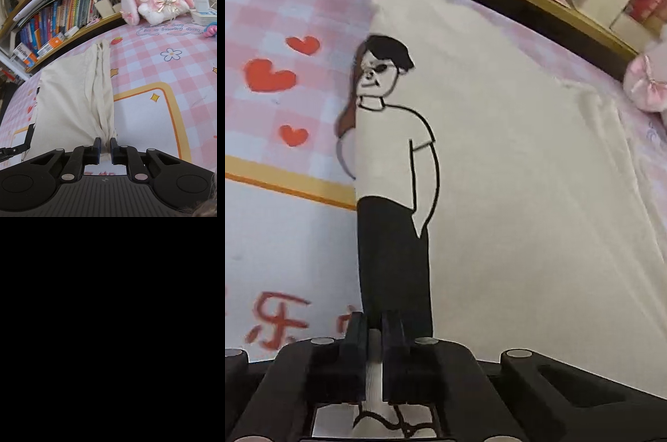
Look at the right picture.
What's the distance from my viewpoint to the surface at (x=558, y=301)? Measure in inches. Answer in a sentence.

The camera sees the surface at (x=558, y=301) at a depth of 8.7 in.

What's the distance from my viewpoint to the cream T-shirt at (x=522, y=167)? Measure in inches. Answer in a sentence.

The camera sees the cream T-shirt at (x=522, y=167) at a depth of 10.7 in.

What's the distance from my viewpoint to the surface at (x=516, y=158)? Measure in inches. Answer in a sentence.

The camera sees the surface at (x=516, y=158) at a depth of 10.8 in.

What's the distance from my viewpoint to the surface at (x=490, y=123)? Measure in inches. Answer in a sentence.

The camera sees the surface at (x=490, y=123) at a depth of 11.0 in.

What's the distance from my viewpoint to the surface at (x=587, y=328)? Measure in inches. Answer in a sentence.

The camera sees the surface at (x=587, y=328) at a depth of 8.7 in.

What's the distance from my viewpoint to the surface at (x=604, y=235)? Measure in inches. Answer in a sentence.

The camera sees the surface at (x=604, y=235) at a depth of 11.0 in.

